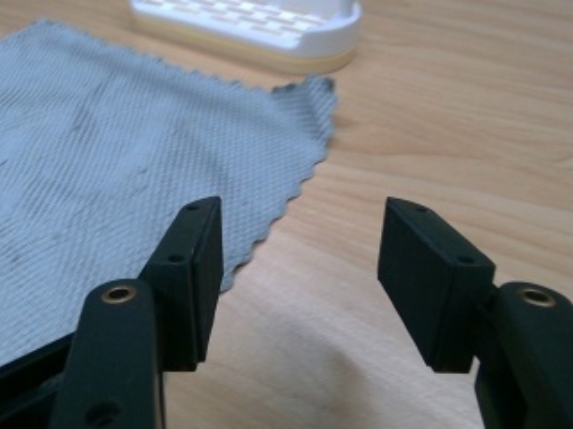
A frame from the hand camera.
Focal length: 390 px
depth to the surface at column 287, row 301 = 13.6 centimeters.
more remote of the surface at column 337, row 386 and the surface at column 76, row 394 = The surface at column 337, row 386.
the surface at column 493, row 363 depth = 6.8 centimeters.
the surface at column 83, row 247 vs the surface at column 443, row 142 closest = The surface at column 83, row 247.
